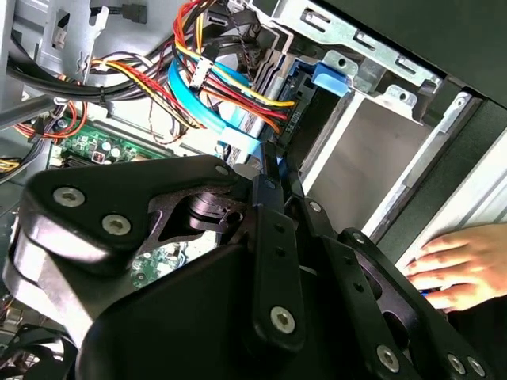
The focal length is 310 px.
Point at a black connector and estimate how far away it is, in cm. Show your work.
Location: (135, 12)
Opposite edges: (122, 14), (146, 14)
Apparent size = 146 - 122 = 24 px
Real size ≈ 2.0 cm
Depth = focal length × real size / apparent size = 310 × 2.0 / 24 = 25.8 cm
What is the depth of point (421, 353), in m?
0.08
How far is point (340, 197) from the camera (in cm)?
26.3
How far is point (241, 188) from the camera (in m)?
0.12
